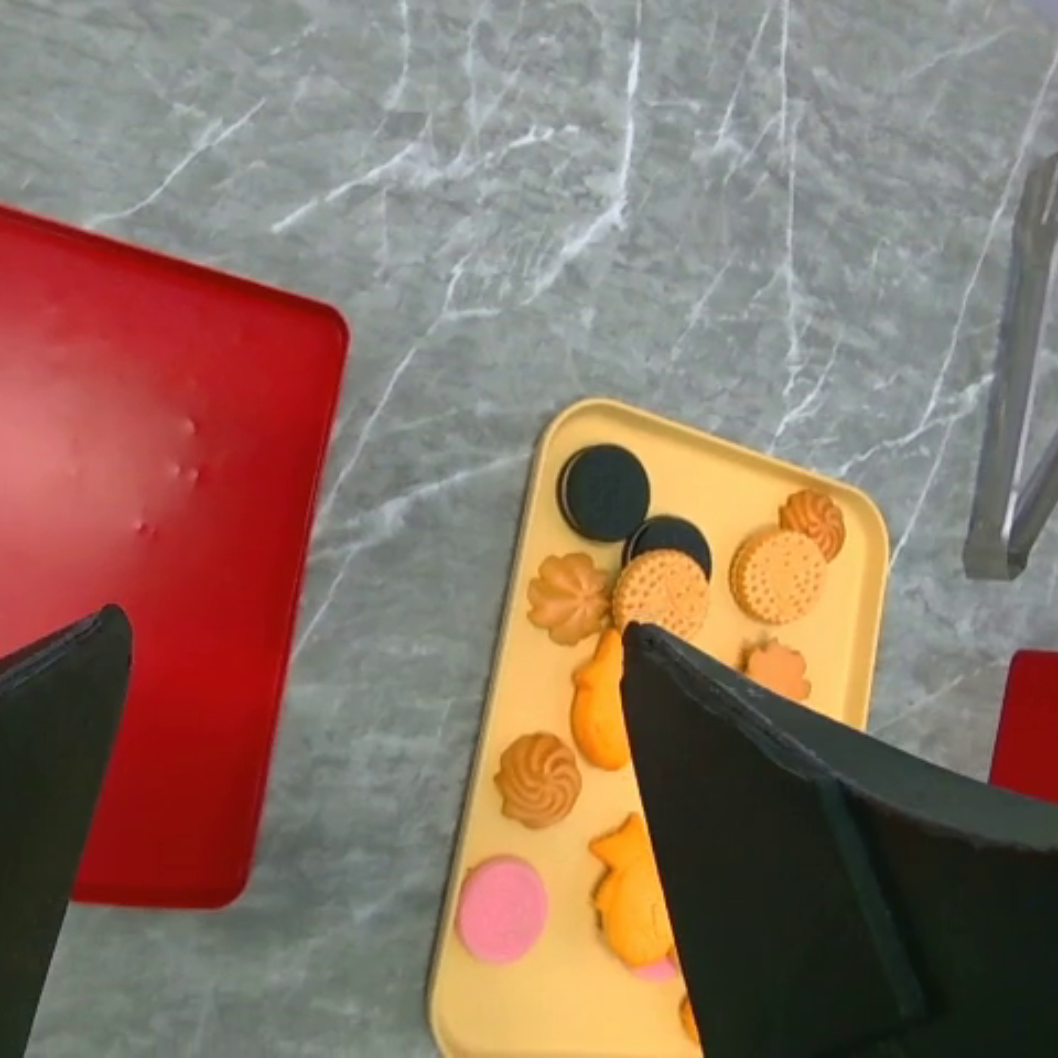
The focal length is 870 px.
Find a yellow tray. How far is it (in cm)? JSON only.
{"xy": [565, 1001], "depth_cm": 39.3}
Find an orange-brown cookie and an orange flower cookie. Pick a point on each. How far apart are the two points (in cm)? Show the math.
Orange-brown cookie: at (779, 567), depth: about 43.0 cm
Orange flower cookie: at (569, 600), depth: about 39.4 cm
Gap in the image plane: about 11.3 cm
Depth gap = 43.0 - 39.4 = 3.6 cm
Distance = sqrt(gap in the image plane^2 + depth gap^2) = sqrt(11.3^2 + 3.6^2) = 11.9 cm
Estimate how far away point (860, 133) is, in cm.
49.3
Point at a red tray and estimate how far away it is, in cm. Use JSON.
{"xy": [20, 424], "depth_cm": 32.5}
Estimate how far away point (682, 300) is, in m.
0.44
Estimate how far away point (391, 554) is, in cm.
37.7
